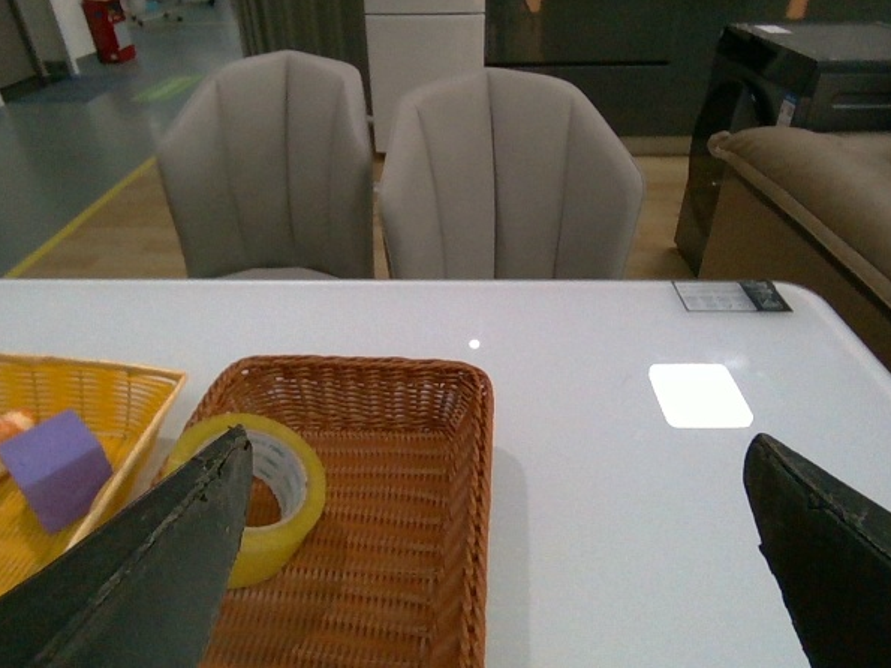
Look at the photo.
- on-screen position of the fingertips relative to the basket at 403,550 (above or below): Above.
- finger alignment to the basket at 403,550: 4.4 cm left and 30.8 cm down.
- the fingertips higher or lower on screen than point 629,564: Higher.
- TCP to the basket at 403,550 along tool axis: 22.4 cm.
